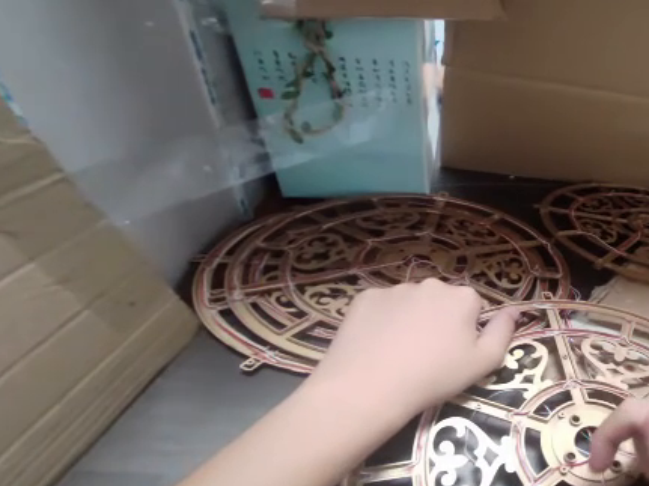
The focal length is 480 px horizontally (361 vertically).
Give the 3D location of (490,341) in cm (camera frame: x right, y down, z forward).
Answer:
(9.3, 8.2, 29.1)

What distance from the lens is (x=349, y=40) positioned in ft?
1.363

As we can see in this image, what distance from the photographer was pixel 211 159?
36.8 centimetres

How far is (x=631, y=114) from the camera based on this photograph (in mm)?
461

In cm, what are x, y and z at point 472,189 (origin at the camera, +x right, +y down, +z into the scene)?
(15.1, -8.0, 53.5)

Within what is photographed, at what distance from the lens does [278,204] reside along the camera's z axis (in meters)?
0.575

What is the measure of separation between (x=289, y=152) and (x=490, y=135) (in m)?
0.236

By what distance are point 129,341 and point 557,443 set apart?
0.245 m

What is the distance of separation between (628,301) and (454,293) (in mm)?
176

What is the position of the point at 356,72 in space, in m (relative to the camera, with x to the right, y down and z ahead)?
(0.023, -0.190, 0.435)

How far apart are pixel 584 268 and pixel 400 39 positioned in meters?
0.300

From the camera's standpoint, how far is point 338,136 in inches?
18.70

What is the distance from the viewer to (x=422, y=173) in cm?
50.3

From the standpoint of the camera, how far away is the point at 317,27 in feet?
1.317

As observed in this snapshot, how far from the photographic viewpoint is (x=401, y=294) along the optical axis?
302 mm

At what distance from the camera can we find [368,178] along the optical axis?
51.2 cm
